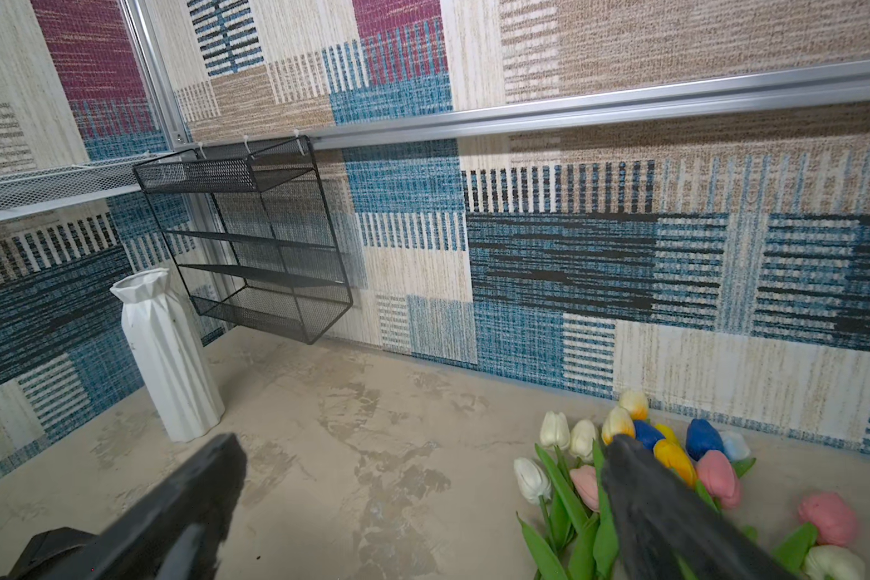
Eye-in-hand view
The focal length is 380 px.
If the pink tulip at x=583, y=476 were pushed to the right in the image, would it end up nearer the photo's centre?
a. yes b. no
Answer:
b
Would shoving the pink tulip at x=583, y=476 leftward bring it closer to the middle of the picture?
a. yes b. no
Answer:
a
